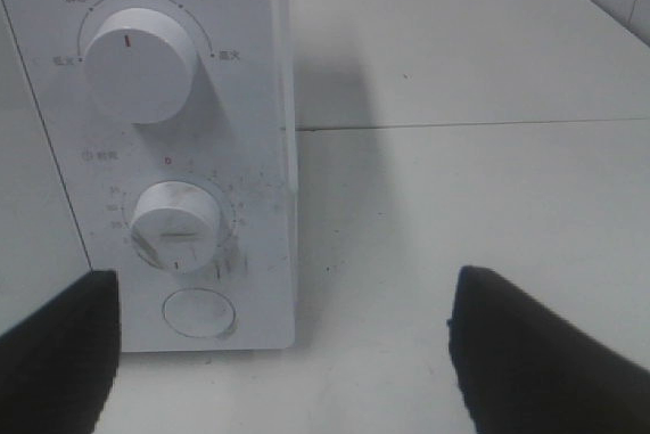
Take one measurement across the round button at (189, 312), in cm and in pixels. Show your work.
True span ≈ 3.5 cm
Endpoints: (163, 312), (233, 312)
Span in the image = 233 − 163 = 70 px
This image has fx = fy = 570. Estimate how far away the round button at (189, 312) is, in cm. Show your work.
Distance = focal length × true span / span in the image = 570 × 3.5 / 70 = 28.5 cm
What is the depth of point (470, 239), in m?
0.391
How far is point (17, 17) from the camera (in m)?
0.201
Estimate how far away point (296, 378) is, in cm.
30.3
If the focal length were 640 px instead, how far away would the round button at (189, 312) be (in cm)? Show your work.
Distance = focal length × true span / span in the image = 640 × 3.5 / 70 = 32.0 cm
